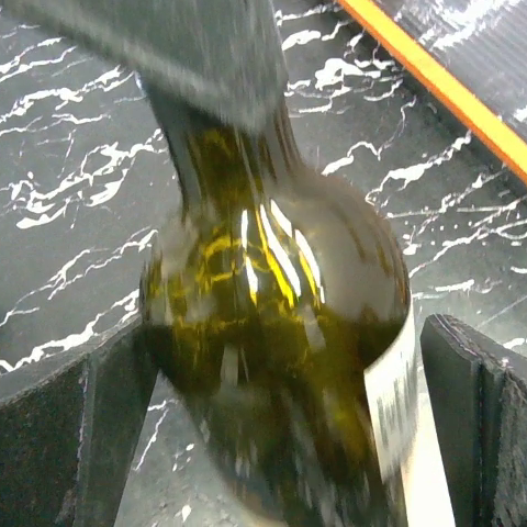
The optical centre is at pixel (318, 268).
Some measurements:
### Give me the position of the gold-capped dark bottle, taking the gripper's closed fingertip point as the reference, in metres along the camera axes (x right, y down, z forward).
-0.001, -0.012, -0.046

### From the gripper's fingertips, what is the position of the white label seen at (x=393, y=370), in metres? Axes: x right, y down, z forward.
0.027, 0.008, -0.027

